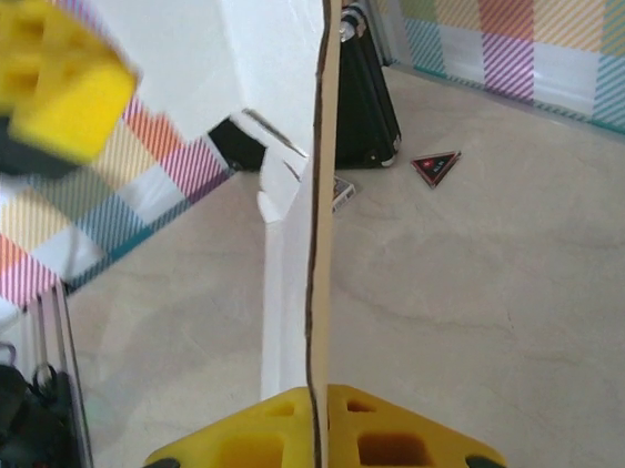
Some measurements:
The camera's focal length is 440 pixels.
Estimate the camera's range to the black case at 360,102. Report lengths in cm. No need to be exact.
54 cm
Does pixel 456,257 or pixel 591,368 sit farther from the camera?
Pixel 456,257
